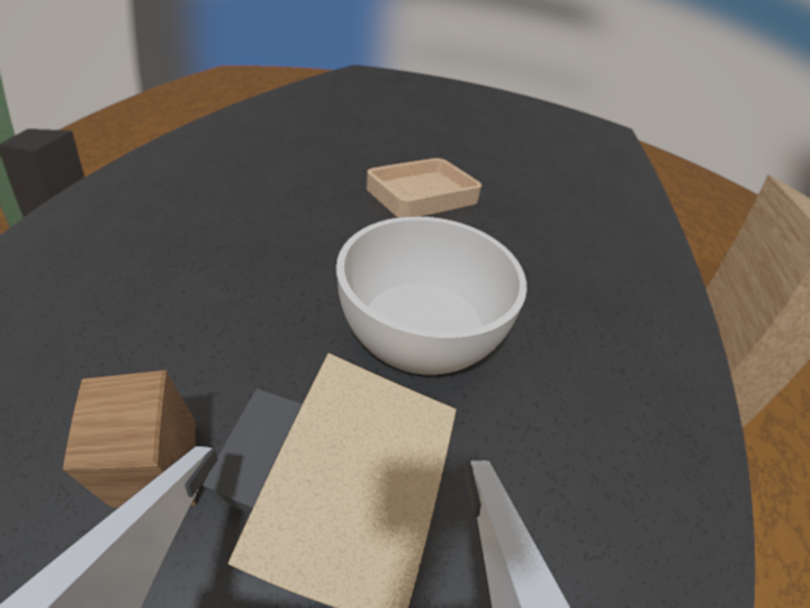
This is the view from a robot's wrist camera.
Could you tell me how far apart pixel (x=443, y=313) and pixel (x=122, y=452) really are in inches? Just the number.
8.1

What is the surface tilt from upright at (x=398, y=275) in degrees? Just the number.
30

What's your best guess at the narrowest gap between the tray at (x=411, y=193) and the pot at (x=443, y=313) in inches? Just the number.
3.0

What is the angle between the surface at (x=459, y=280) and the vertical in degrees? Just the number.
28

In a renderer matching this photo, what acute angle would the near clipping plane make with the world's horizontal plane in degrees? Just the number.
47

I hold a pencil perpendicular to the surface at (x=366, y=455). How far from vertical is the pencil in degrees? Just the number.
16

